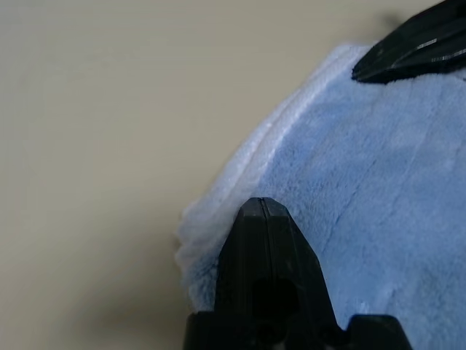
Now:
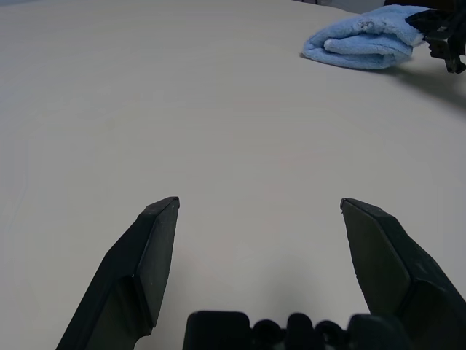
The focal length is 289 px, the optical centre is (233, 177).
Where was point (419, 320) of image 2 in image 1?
on the gripper
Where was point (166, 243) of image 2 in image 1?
on the gripper
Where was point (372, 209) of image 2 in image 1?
on the gripper
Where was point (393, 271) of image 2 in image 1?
on the gripper
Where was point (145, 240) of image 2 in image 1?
on the gripper
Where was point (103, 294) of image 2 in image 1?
on the gripper
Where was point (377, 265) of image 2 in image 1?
on the gripper
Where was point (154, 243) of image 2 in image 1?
on the gripper
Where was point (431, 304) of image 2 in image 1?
on the gripper
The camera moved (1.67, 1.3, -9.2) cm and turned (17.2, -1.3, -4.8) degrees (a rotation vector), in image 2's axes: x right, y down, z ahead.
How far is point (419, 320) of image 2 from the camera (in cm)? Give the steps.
Same point in image 1: it moves with the camera, so can't triangulate
Estimated depth ≈ 7.2 cm
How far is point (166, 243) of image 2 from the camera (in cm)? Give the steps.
Same point in image 1: it moves with the camera, so can't triangulate
Estimated depth ≈ 10.2 cm
